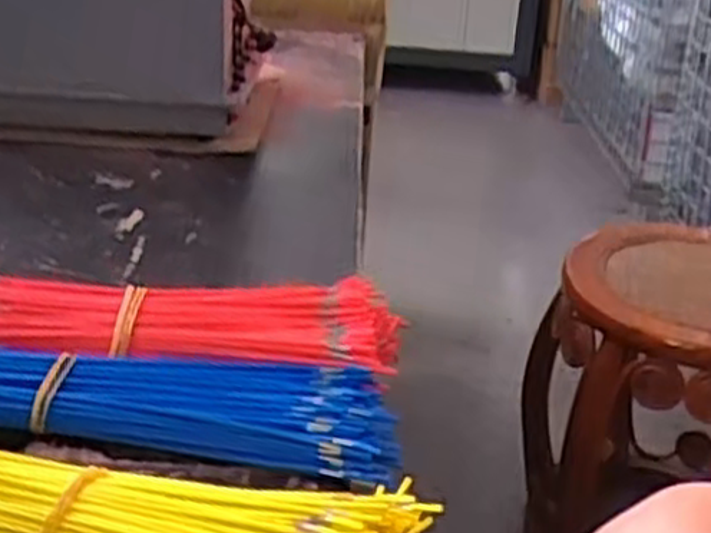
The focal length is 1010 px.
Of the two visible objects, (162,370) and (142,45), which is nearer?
(162,370)

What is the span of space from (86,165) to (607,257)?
0.574 meters

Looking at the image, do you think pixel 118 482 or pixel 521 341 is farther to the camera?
pixel 521 341

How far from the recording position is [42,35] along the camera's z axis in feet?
2.879

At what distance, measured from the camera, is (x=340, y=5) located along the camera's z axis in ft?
4.383

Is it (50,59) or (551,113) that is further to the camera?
(551,113)

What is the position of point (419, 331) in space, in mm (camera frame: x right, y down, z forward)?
(120, 122, 1875)

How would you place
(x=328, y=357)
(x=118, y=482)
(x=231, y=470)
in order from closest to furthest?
(x=118, y=482), (x=231, y=470), (x=328, y=357)

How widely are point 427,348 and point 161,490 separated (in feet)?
4.480

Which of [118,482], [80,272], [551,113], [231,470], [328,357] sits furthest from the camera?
[551,113]

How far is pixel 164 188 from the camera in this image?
2.652 feet

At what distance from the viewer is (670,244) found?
3.813 ft

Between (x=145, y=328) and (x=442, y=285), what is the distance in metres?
1.377

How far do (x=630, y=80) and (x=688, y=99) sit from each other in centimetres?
47.0

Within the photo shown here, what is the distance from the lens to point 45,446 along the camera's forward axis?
498mm

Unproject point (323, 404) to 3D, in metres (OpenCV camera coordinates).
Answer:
(-0.016, 0.069, 0.506)

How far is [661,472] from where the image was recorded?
1.361 m

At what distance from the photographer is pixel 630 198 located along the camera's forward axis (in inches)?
79.11

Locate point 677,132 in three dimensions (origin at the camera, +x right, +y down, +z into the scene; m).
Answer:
(0.549, -0.229, 1.676)

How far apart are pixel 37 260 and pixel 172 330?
177mm

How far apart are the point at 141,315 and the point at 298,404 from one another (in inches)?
4.37

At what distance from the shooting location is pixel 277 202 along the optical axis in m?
0.785

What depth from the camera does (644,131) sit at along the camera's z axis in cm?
197.4
